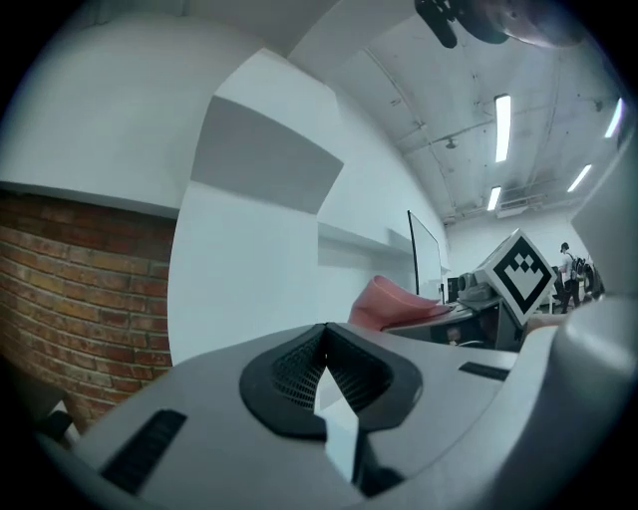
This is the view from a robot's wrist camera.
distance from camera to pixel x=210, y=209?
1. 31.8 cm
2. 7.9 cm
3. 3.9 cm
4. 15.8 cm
1. 31.8 cm

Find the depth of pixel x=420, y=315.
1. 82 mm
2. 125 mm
2. 125 mm

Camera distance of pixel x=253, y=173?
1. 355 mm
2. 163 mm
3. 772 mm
1. 355 mm

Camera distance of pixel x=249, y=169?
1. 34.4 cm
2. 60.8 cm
1. 34.4 cm

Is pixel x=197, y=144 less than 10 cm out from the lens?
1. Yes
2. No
2. No

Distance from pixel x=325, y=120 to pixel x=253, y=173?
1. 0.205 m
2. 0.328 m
2. 0.328 m

